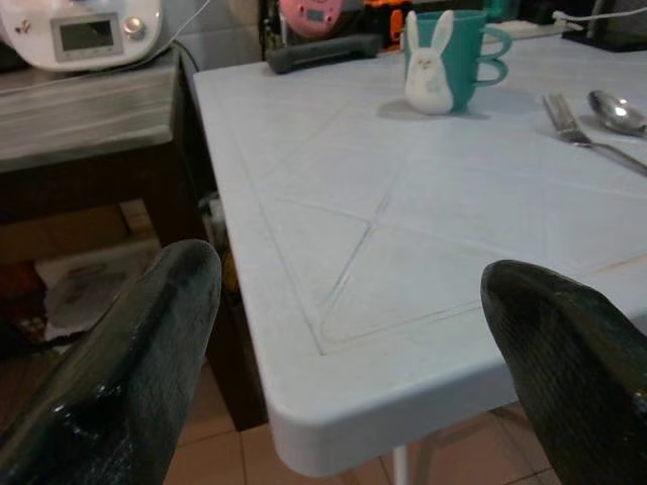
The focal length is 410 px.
closer: pixel (97, 267) or pixel (592, 157)	pixel (592, 157)
depth to pixel (76, 33)	29.6 inches
farther from viewpoint pixel (101, 21) vs pixel (306, 399)	pixel (101, 21)
farther of pixel (605, 371) and pixel (62, 161)	pixel (62, 161)
